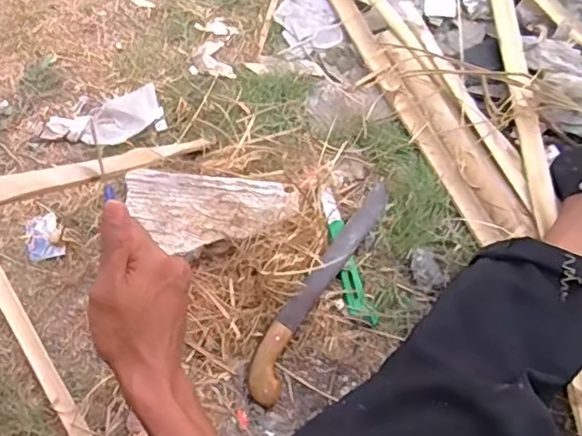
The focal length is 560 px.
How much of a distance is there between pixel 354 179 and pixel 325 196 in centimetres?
5.3

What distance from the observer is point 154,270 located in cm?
37.3

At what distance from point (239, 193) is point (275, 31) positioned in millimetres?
320

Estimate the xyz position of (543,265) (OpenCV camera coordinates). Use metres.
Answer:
(0.280, 0.053, 0.680)

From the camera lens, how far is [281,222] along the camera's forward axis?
711 mm

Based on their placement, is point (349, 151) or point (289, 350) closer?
point (289, 350)

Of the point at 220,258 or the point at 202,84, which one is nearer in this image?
the point at 220,258

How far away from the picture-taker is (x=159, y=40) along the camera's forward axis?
0.853 m

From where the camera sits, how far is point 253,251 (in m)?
0.700

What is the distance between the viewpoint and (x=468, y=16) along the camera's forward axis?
94.7 centimetres

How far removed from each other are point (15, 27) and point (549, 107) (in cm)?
80.0

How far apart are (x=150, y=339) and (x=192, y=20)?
2.110ft

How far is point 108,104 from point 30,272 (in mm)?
271

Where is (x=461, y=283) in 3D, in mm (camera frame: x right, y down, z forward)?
(192, 75, 680)

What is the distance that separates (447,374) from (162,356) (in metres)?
0.303

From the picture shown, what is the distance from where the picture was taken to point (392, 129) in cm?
83.0

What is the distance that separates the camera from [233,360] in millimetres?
700

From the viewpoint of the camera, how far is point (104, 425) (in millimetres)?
644

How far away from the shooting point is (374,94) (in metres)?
0.852

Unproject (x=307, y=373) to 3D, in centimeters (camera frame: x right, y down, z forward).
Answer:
(1.9, 19.4, 71.1)

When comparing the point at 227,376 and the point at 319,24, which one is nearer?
the point at 227,376
